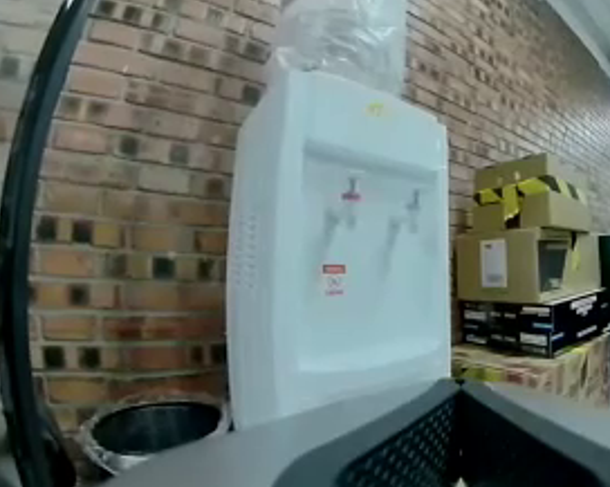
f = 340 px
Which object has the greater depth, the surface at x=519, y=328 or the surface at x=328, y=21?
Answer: surface at x=519, y=328
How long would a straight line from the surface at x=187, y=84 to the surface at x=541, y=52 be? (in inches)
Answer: 78.3
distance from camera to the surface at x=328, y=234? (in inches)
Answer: 18.6
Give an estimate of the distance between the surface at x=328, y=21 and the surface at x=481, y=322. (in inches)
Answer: 38.4
